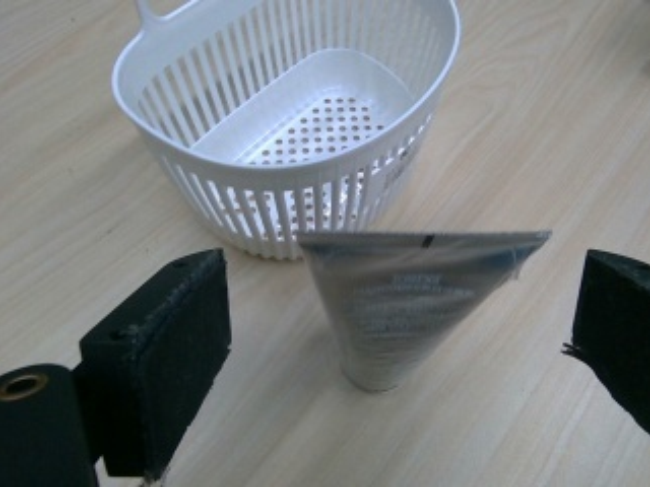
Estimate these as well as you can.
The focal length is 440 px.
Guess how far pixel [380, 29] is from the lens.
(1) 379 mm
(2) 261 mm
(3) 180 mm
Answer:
2
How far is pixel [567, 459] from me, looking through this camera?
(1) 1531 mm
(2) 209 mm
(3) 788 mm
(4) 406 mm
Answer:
2
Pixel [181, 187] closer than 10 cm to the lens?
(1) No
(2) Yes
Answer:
1
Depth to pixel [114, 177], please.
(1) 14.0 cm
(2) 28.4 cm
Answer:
2
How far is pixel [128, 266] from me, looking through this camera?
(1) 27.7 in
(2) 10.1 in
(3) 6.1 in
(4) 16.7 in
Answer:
2
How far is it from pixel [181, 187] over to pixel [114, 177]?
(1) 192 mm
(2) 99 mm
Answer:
2
